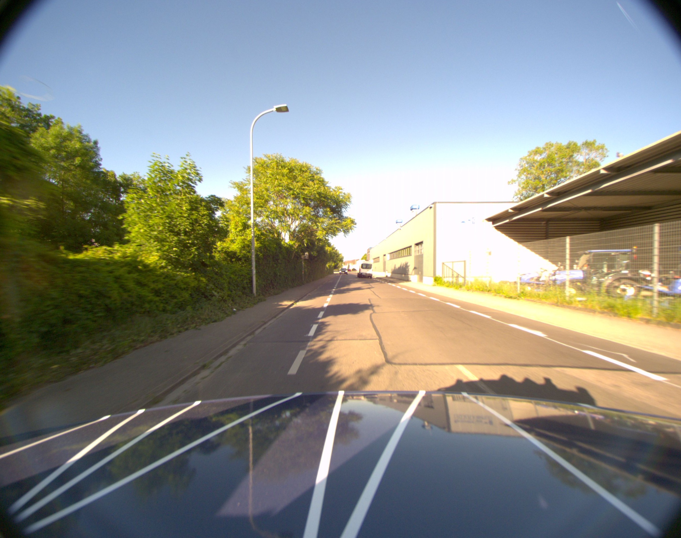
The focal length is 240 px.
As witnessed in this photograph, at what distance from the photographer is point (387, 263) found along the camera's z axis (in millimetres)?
44354

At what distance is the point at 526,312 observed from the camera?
829 centimetres

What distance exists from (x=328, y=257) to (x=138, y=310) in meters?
30.1

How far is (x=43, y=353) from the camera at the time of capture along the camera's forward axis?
11.5 ft

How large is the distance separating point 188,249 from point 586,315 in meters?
12.8

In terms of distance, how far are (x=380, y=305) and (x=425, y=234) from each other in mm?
15884

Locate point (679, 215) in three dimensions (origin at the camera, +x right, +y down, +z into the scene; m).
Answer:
(17.58, -2.94, 12.45)

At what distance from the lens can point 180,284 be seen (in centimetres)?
688

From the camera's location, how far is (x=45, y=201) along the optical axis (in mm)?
3160

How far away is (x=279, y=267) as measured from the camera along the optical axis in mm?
15009

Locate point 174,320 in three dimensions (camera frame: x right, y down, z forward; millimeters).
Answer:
(-4177, 1228, 5964)

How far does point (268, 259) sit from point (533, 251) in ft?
58.0

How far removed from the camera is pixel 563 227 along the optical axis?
1634 cm

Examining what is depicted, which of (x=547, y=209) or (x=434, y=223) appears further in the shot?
(x=434, y=223)

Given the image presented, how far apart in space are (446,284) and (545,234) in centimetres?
721

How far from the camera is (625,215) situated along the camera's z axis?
14857 millimetres

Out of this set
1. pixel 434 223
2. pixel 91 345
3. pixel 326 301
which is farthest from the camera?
pixel 434 223

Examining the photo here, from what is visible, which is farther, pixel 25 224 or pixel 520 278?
pixel 520 278

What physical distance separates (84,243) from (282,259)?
27.6 metres

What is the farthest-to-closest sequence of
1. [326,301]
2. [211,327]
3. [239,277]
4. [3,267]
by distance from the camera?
[326,301], [239,277], [211,327], [3,267]

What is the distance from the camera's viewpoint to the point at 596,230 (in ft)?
53.7

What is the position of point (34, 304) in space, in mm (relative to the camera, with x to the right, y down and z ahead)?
(-4298, 463, 3342)

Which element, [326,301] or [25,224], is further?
[326,301]
